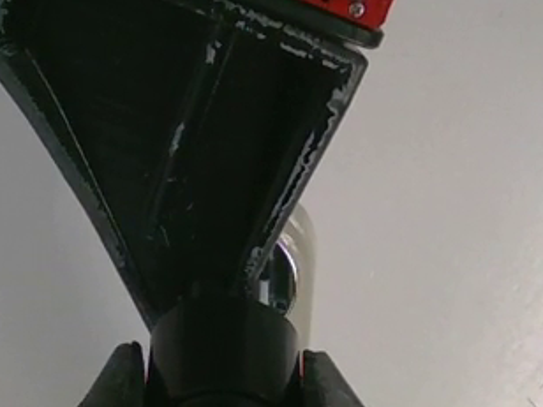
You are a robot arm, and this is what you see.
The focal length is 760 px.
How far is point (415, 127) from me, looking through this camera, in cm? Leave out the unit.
27.2
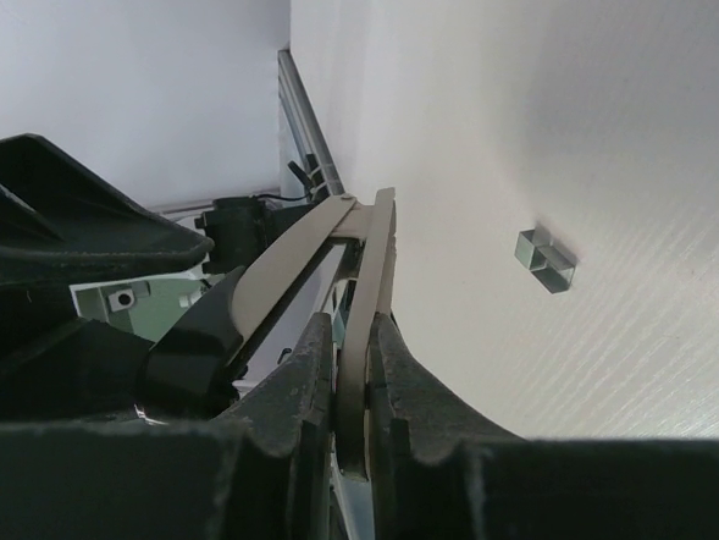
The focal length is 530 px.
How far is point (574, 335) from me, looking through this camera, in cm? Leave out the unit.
22.1
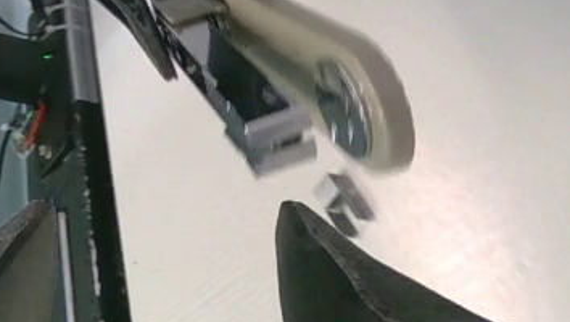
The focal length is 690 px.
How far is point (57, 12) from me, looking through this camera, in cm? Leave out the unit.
64.6
